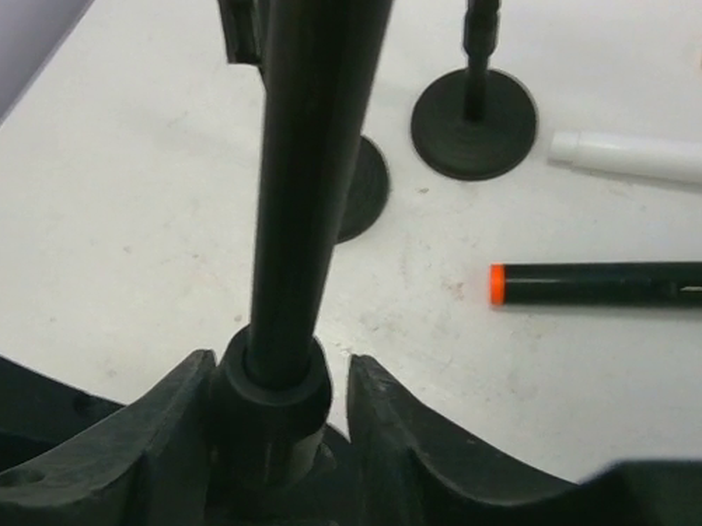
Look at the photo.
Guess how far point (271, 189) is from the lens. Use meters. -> 0.08 meters.
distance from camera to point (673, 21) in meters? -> 0.58 meters.
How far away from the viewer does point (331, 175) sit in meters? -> 0.07 meters.
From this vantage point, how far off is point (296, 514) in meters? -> 0.19 meters.
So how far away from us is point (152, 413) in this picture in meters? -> 0.10 meters.
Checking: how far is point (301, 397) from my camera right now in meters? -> 0.11 meters.
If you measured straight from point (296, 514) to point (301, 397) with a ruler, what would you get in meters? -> 0.09 meters.
